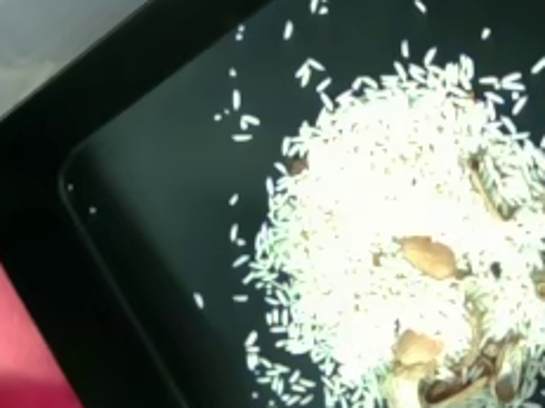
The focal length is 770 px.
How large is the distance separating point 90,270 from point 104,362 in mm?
37

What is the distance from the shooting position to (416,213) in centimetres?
25.0

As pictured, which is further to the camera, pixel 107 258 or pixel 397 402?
pixel 107 258

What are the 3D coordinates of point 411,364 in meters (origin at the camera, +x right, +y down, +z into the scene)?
(0.047, 0.054, 0.255)

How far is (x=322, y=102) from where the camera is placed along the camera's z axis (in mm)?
260

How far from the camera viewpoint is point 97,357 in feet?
0.905

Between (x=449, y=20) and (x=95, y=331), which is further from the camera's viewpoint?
(x=95, y=331)

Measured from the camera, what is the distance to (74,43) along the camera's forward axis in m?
0.255

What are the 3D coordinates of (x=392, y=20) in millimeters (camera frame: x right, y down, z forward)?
(40, -60, 250)

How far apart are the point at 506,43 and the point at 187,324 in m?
0.149

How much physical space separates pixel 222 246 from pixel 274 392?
0.187 ft

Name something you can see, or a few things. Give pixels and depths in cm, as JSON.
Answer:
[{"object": "food scraps", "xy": [432, 265], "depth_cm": 24.6}]

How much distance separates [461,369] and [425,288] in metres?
0.030

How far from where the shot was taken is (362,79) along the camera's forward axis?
25.5 centimetres

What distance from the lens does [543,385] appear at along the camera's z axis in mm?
245

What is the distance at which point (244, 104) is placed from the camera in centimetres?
27.0

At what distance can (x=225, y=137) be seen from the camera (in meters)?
0.274
